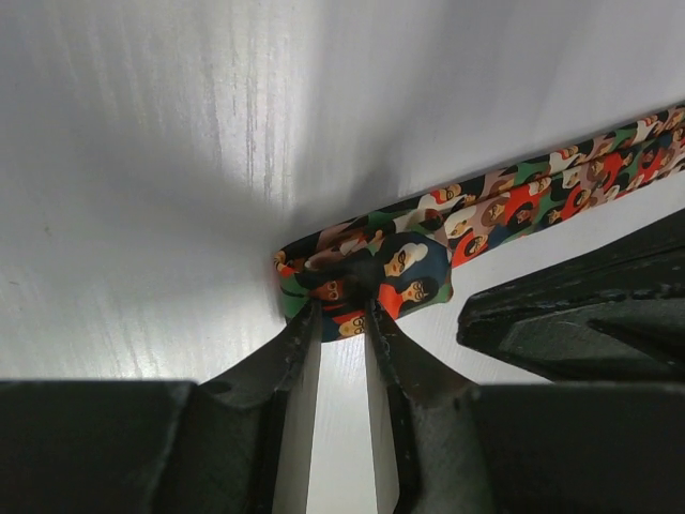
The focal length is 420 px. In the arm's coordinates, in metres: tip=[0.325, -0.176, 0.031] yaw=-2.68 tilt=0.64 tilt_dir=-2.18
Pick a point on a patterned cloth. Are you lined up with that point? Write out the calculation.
Patterned cloth: pixel (393, 254)
Where the gripper would land if it went straight down: (335, 299)
Gap right in the picture ≈ 0.022 m
Gap up in the picture ≈ 0.013 m
Picture right, in the arm's axes = (cos(yaw), sin(yaw)) = (cos(-2.68), sin(-2.68)) = (-0.895, -0.445)
Picture up, in the arm's axes = (-sin(yaw), cos(yaw)) = (0.445, -0.895)
Move = gap right · picture right + gap up · picture up = 0.022 · (-0.895, -0.445) + 0.013 · (0.445, -0.895) = (-0.014, -0.021) m
Target = tip + move = (0.325, -0.176) + (-0.014, -0.021) = (0.311, -0.197) m
Length of the move = √((-0.014)² + (-0.021)²) = 0.025 m
Lined up (within 0.02 m)? 0.025 ≥ 0.02, so no
